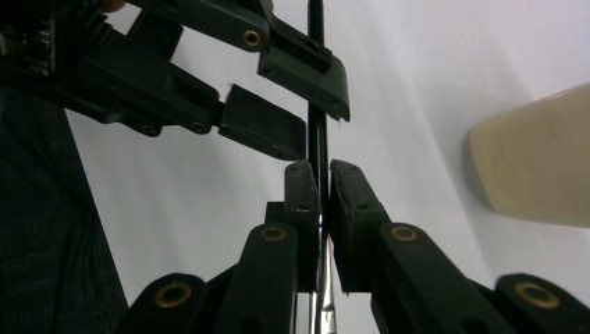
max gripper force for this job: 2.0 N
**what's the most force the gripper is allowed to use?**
the gripper can use up to 2.0 N.

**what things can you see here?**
i can see two black grippers, a thin dark rod, a cream object, a white surface and some dark fabric.

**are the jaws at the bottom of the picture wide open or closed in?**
they're closed in, with just a narrow gap between them.

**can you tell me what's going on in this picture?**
two black robot grippers meet around a thin, shiny dark rod above a white surface, with a cream object off to the right.

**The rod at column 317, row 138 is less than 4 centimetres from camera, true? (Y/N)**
N

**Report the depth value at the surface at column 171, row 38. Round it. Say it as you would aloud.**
thirteen centimetres

